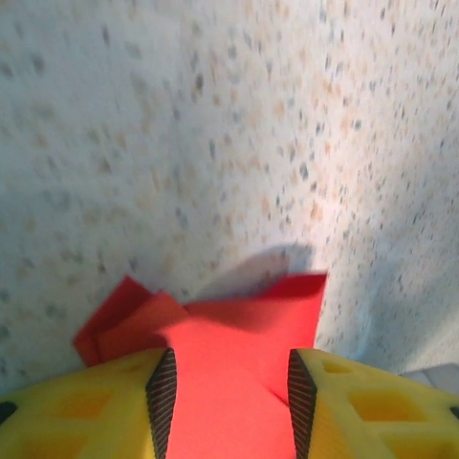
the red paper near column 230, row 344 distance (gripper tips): 12 mm.
